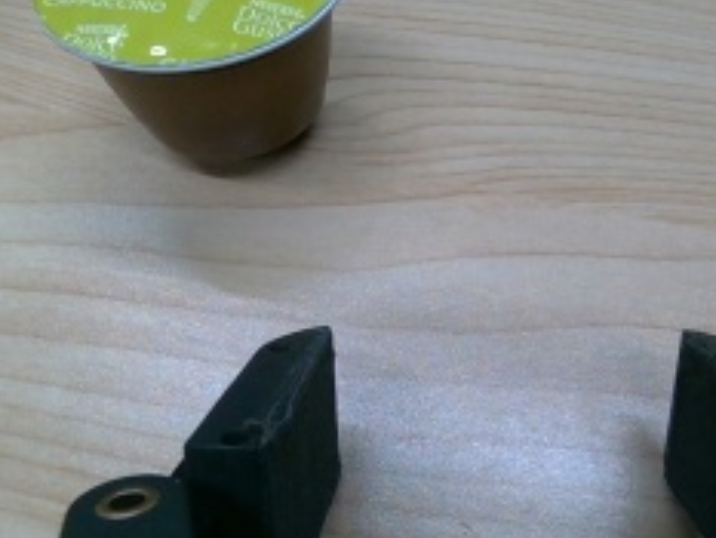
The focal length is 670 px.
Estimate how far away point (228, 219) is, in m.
0.133
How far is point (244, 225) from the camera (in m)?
0.132
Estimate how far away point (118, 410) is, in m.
0.112
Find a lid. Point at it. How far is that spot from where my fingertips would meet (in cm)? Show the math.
Where the fingertips would meet: at (503, 398), depth: about 11.2 cm
Lid: at (136, 29), depth: about 10.5 cm
Forward = object depth - fingertip depth = 10.5 - 11.2 = -0.7 cm
Right of the fingertips: about -5.9 cm
Down from the fingertips: about -5.9 cm
Total distance = sqrt(forward^2 + right^2 + down^2) = sqrt((-0.7)^2 + (-5.9)^2 + (-5.9)^2) = 8.4 cm
